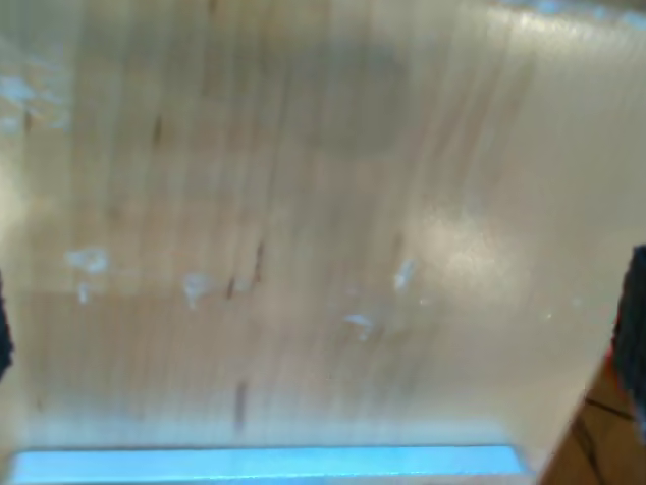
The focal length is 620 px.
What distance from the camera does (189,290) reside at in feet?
0.43

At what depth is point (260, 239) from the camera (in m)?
0.13

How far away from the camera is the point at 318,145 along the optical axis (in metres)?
0.12

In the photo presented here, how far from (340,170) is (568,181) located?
0.05 metres

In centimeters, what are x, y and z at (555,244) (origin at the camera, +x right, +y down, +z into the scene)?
(5.3, 0.0, 14.0)

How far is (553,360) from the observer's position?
6.32 inches

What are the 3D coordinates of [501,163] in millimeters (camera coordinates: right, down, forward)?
(36, -16, 126)

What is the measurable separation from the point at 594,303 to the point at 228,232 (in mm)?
91

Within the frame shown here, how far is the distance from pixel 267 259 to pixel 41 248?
43 millimetres

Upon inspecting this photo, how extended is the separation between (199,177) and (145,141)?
12mm

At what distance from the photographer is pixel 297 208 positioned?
0.402 feet

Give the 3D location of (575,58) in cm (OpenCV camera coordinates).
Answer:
(4.8, -3.5, 11.8)

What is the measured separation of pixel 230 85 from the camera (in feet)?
0.36

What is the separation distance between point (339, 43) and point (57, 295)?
0.07 m

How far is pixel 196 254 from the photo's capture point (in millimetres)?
126

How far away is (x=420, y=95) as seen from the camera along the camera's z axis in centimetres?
11.5

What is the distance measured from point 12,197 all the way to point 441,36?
0.08 metres

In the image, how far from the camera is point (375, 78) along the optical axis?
4.40 inches
